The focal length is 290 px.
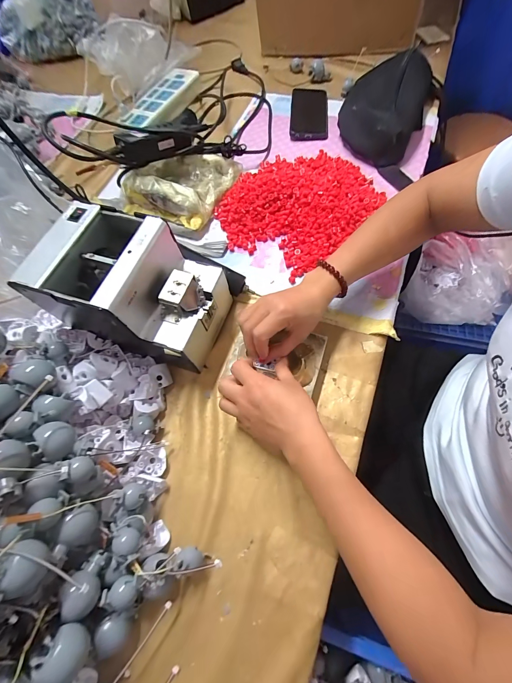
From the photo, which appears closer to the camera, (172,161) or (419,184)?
(419,184)

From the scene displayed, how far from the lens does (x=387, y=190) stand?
52.2 cm

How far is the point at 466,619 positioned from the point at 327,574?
5.51 inches

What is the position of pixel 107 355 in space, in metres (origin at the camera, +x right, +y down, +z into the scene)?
(-0.196, 0.021, 0.405)

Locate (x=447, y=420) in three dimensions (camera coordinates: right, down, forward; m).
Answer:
(0.244, 0.101, 0.349)

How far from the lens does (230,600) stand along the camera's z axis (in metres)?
0.292

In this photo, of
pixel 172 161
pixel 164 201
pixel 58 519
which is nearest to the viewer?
pixel 58 519

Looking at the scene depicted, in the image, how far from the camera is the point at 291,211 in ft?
1.628

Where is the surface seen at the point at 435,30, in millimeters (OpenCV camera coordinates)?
(509, -873, 814)

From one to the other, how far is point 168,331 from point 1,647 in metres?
0.297

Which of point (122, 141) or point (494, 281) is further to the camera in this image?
point (494, 281)

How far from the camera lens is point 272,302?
0.328 meters

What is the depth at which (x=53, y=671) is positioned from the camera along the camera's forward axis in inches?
9.00

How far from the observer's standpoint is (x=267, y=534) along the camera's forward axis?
1.030ft

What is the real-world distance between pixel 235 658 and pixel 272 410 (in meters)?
0.240

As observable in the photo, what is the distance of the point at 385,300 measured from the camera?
418 mm

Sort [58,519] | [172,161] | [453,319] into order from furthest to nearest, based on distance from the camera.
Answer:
[453,319] → [172,161] → [58,519]

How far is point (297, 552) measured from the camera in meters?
0.301

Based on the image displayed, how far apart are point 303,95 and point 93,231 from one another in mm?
657

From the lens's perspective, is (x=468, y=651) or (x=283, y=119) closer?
(x=468, y=651)

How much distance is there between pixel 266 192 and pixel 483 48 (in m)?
1.328

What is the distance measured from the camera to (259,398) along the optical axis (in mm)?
289

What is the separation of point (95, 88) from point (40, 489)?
126.7 centimetres
